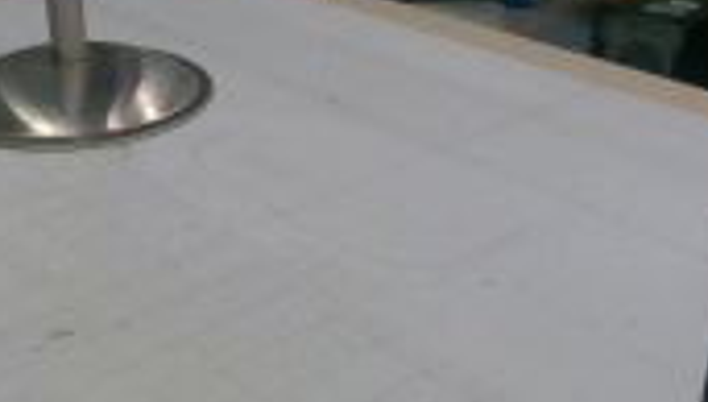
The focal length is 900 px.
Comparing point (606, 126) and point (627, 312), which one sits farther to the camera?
point (606, 126)

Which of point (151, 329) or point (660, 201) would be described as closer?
point (151, 329)

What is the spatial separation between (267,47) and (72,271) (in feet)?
0.883

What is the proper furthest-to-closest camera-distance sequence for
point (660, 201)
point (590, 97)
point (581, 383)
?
point (590, 97) > point (660, 201) > point (581, 383)

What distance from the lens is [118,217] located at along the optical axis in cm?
35.0

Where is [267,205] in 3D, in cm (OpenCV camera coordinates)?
(-3.6, 0.2, 36.7)

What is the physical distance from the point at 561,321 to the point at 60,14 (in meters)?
0.283

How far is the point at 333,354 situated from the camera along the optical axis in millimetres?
282

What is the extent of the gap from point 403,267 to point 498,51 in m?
0.264

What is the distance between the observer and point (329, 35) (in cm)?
57.6

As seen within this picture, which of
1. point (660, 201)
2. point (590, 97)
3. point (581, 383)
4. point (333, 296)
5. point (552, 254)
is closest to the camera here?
point (581, 383)

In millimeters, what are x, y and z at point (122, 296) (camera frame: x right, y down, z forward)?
(-80, 33, 300)

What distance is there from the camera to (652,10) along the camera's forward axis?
1726 millimetres

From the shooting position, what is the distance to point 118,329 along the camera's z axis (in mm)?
284

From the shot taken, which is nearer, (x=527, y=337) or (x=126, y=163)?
(x=527, y=337)

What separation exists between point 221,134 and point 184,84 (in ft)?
0.184

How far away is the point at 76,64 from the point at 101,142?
67mm

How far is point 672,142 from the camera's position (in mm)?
447

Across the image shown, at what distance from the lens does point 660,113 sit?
1.572 feet

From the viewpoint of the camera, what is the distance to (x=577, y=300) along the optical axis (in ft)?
1.052

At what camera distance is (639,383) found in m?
0.282

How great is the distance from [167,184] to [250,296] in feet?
0.309

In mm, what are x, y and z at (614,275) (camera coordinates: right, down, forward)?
(89, 27, 337)
